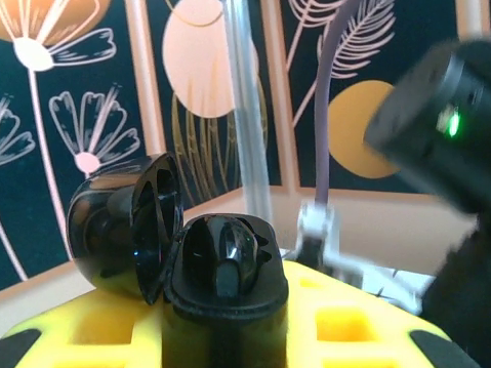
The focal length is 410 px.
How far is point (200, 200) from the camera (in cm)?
79.4
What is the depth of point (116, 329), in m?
0.066
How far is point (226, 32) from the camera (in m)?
0.868
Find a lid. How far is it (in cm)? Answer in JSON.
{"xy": [125, 216], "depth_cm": 6.4}
